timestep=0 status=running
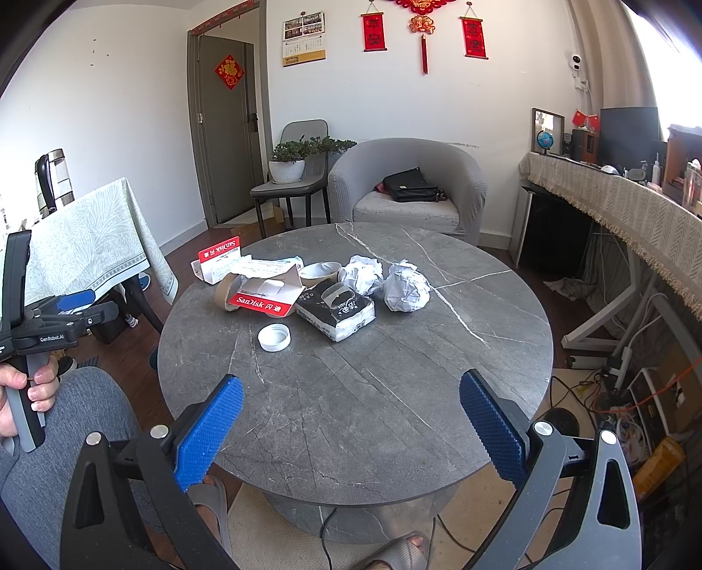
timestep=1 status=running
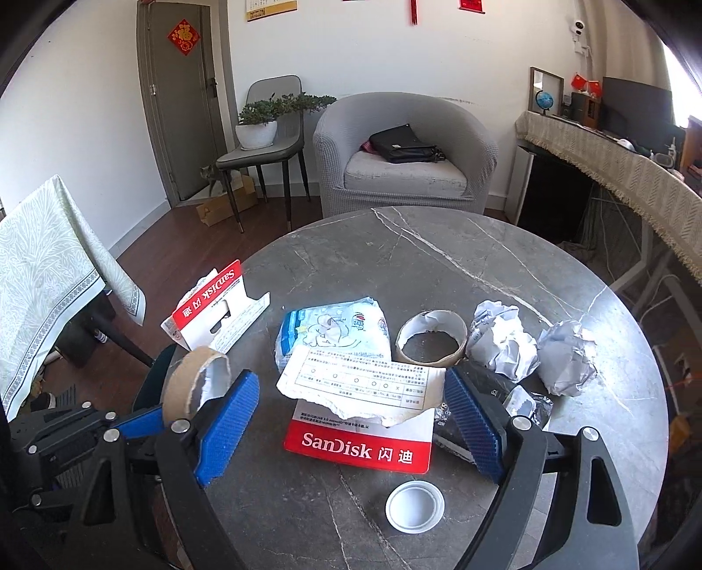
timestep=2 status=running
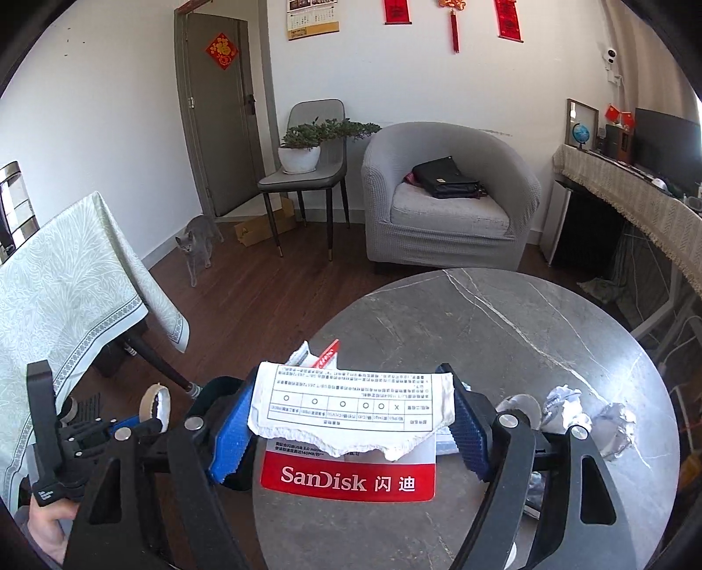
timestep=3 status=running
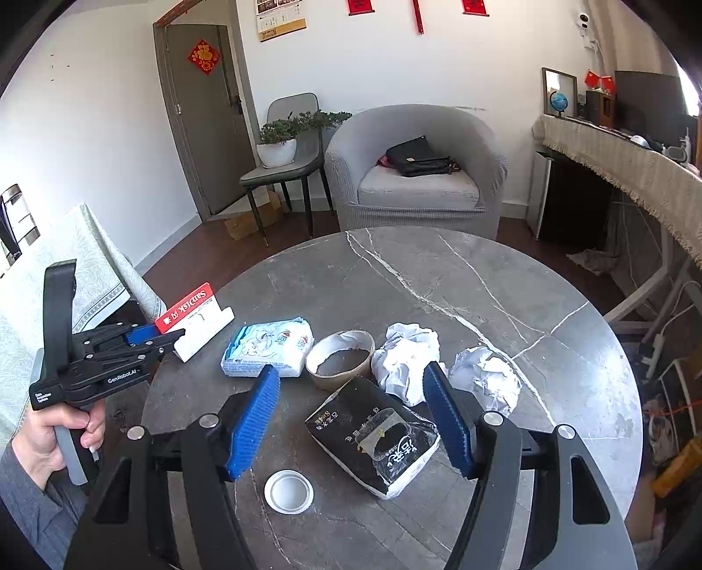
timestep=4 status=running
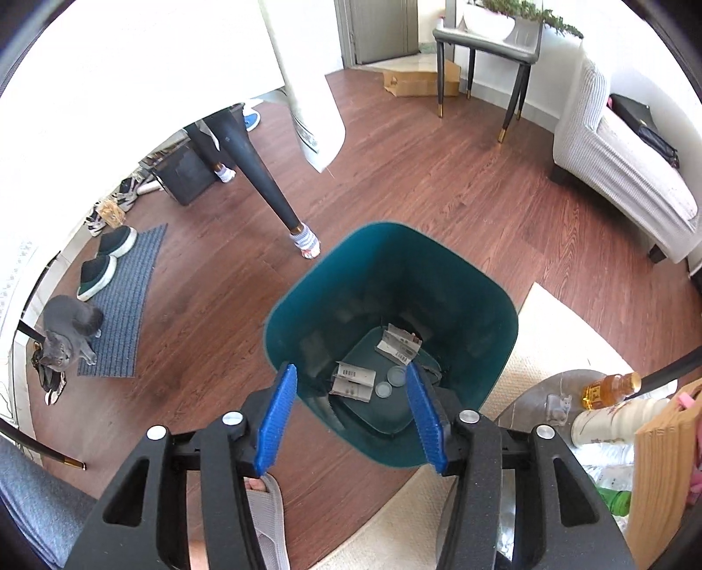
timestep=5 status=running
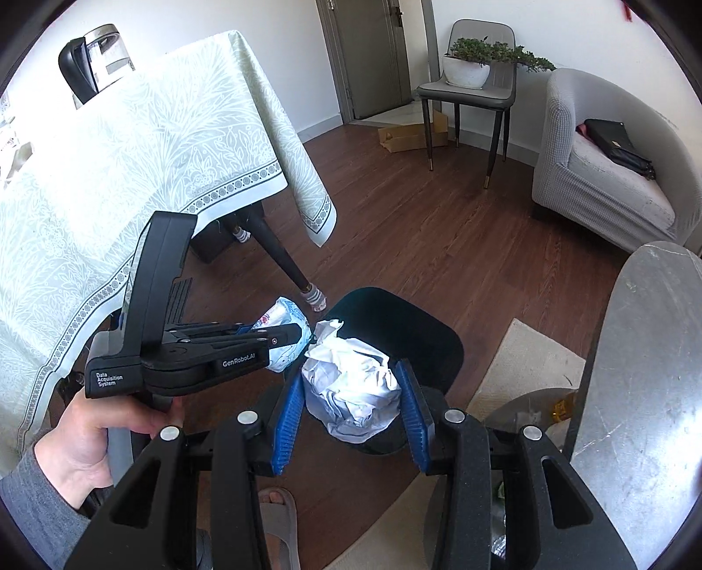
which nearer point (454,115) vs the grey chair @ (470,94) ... grey chair @ (470,94)
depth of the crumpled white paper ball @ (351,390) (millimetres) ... 100
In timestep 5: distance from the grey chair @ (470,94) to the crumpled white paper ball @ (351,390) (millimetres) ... 1177
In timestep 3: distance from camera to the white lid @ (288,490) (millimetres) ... 138
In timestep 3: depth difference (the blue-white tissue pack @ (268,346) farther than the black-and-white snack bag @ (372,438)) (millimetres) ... 70
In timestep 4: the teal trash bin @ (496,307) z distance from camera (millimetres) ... 272
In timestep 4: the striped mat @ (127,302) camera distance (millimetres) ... 659
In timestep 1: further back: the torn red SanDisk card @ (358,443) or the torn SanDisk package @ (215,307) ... torn SanDisk package
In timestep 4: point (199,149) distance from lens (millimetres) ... 703
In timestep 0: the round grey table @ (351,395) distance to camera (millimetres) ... 201
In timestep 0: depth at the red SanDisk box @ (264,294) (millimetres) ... 283
